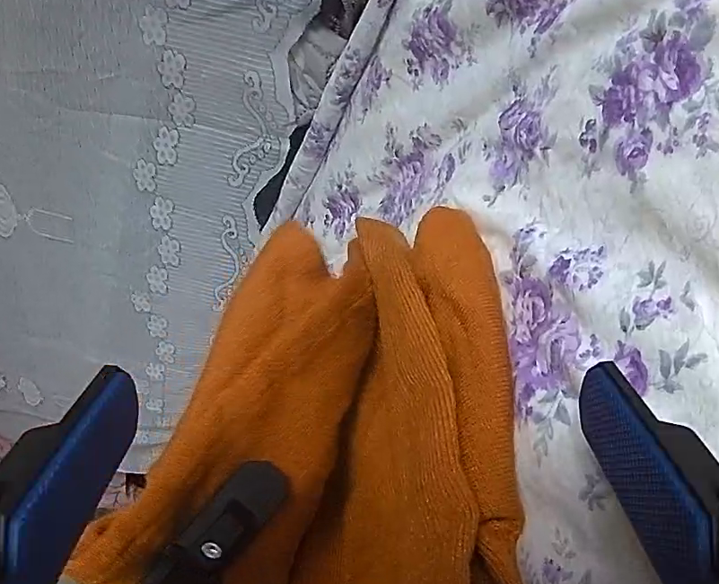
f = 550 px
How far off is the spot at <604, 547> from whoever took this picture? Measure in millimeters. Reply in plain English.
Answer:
The spot at <604, 547> has a depth from the camera of 109 millimeters.
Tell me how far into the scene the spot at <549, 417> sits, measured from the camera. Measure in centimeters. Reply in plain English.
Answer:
The z-distance from the camera to the spot at <549, 417> is 14.3 centimeters.
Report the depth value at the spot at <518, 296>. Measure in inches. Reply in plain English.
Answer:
Measured from the camera, the spot at <518, 296> is 7.1 inches away.
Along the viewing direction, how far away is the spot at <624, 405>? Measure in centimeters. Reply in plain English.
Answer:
From where the picture was taken, the spot at <624, 405> is about 9.4 centimeters away.
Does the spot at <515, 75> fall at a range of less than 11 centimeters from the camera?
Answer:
No.
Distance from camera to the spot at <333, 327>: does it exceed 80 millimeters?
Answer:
Yes.
